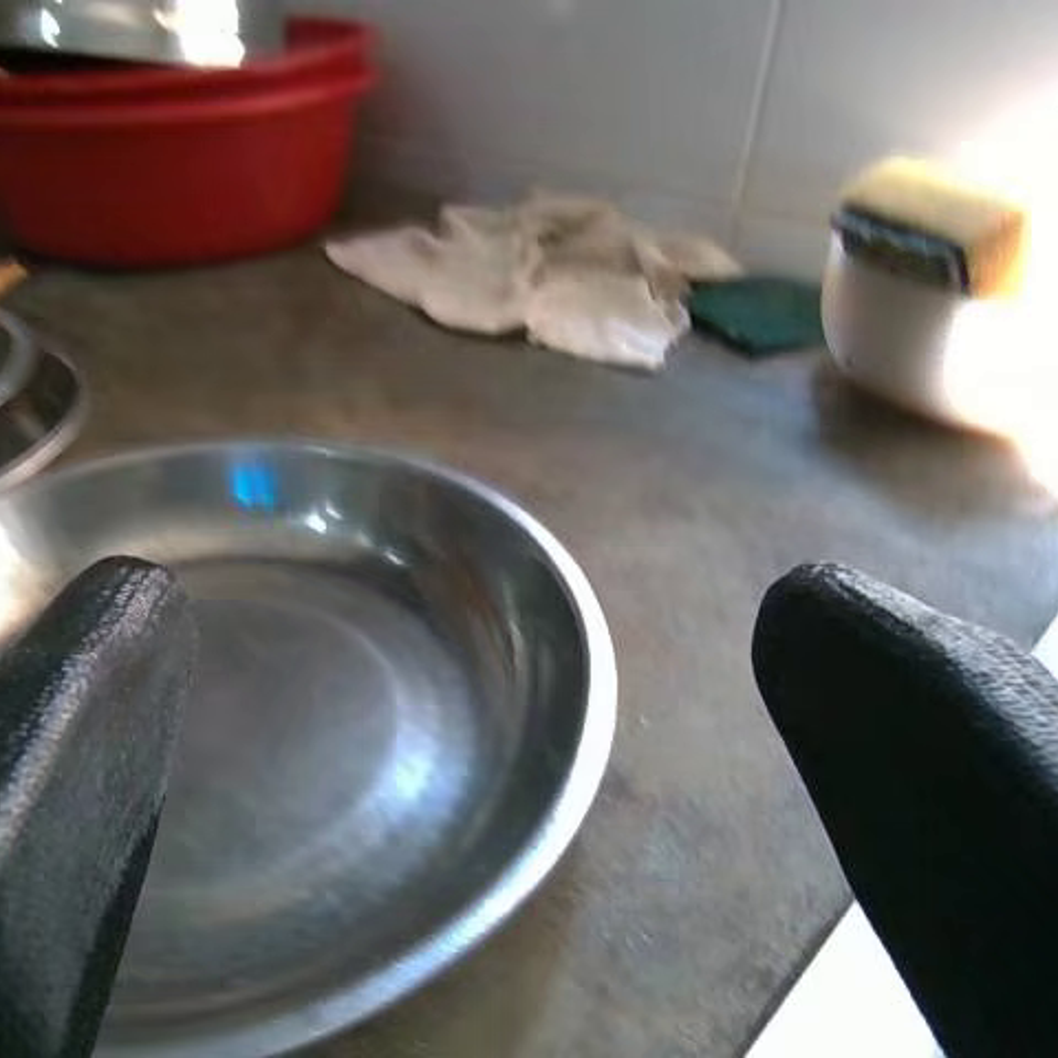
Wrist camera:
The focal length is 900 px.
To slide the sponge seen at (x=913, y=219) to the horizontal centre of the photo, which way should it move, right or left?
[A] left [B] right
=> A
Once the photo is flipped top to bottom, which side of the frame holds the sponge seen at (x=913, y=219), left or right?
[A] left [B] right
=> B
